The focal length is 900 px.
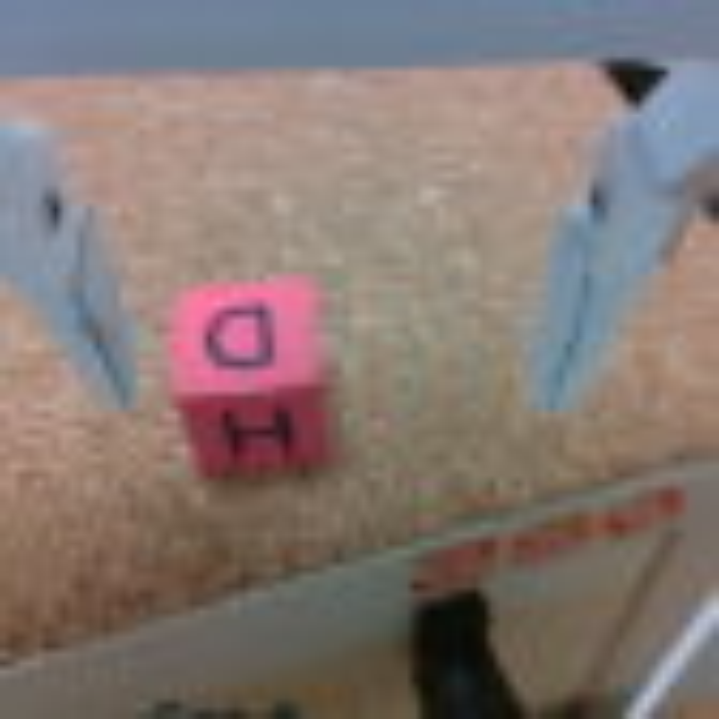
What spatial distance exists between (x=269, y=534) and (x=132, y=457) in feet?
0.15

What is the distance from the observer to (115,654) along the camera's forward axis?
0.745 ft

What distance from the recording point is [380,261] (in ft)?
0.94

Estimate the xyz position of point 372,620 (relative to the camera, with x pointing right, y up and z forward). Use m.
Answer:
(0.001, -0.077, 0.267)

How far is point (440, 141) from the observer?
319 millimetres

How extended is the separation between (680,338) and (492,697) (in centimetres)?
11.9

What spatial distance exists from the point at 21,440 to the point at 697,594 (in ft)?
0.81

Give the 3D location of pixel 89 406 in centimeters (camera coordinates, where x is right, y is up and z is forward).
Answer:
(-7.8, -1.3, 25.3)

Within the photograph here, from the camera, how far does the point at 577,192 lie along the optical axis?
0.989ft

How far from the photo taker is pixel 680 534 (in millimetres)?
290

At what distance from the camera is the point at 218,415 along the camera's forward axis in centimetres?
21.9

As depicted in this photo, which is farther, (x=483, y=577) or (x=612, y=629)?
(x=612, y=629)

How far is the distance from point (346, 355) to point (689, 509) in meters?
0.11

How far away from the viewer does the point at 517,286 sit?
0.28 m

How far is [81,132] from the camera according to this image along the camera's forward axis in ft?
1.06

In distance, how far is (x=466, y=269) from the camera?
0.925ft

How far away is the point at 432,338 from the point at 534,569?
0.258 feet

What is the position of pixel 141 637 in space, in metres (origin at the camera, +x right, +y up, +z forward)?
(-0.056, -0.068, 0.224)

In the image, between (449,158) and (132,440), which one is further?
(449,158)

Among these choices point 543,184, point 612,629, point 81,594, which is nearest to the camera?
point 81,594

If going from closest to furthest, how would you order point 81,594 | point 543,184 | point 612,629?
point 81,594, point 543,184, point 612,629

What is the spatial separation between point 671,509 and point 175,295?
6.41 inches

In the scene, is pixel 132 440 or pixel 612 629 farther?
pixel 612 629
